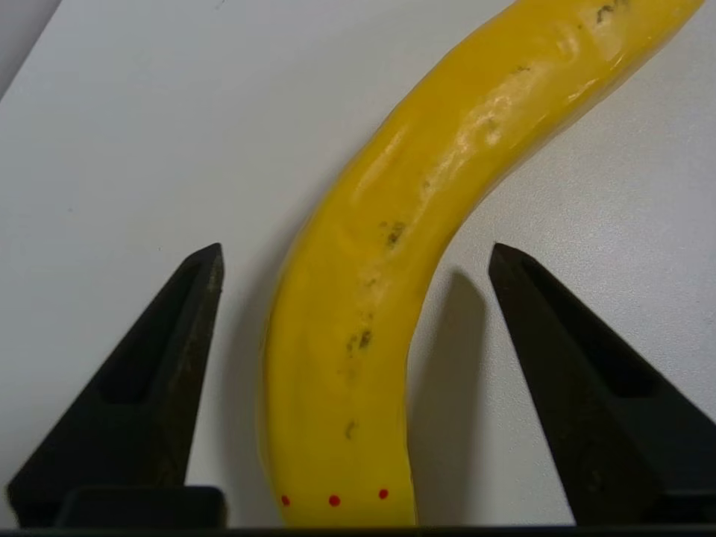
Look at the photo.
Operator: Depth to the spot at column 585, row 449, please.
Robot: Somewhere near 0.09 metres.
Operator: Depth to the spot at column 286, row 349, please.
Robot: Somewhere near 0.11 metres.
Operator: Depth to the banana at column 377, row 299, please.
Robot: Somewhere near 0.11 metres.
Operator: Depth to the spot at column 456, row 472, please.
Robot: Somewhere near 0.14 metres.
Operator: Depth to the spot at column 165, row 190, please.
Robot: Somewhere near 0.16 metres.
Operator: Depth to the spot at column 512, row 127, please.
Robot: Somewhere near 0.12 metres.
